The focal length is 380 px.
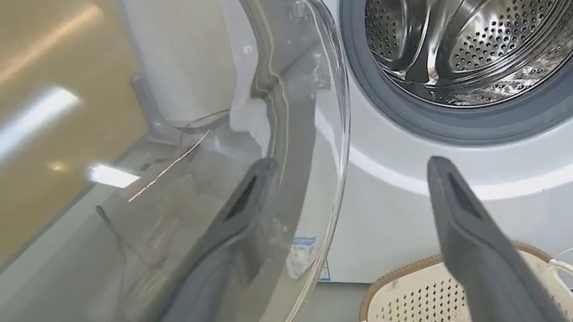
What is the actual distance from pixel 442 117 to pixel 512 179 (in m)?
0.14

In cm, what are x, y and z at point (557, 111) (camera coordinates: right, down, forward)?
(33.6, -6.1, 41.4)

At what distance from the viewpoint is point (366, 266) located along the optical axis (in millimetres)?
631

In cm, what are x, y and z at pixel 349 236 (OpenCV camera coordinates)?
(10.0, 12.2, 60.1)

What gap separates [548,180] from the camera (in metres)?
0.46

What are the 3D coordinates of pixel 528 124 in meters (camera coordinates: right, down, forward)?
(0.309, -0.046, 0.434)

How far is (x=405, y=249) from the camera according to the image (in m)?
0.59

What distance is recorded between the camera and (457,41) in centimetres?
75.2

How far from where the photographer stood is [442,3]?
71.4cm

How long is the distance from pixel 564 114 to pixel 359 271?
0.41 meters

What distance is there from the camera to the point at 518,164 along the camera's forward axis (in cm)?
46.6

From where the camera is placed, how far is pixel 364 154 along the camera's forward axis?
0.52 meters

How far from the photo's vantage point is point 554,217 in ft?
1.58

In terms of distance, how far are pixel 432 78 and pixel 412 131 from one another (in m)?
0.39

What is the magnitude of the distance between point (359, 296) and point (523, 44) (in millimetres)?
590

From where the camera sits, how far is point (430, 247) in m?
0.57

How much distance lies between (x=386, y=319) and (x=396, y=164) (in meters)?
0.23
